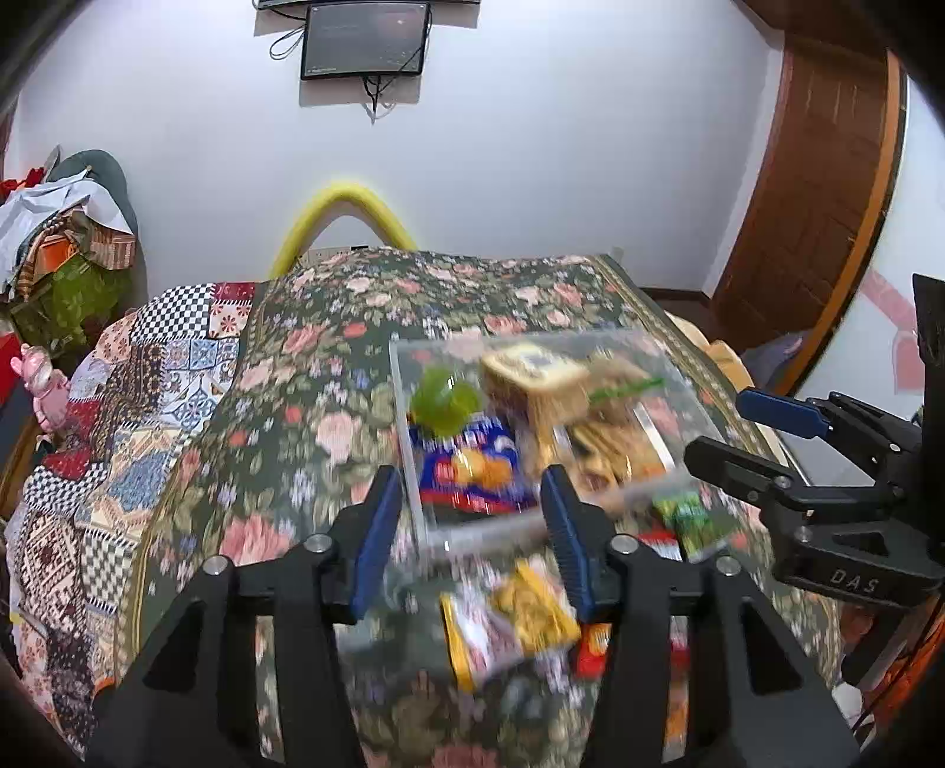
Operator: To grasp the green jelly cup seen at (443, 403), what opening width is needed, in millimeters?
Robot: 45 millimeters
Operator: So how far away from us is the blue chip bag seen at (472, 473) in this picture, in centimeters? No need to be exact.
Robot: 23 centimeters
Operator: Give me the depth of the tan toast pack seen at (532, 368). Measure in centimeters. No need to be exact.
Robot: 27 centimeters
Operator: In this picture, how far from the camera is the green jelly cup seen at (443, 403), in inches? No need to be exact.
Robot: 10 inches
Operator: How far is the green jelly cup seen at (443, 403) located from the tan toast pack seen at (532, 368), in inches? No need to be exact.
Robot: 3 inches
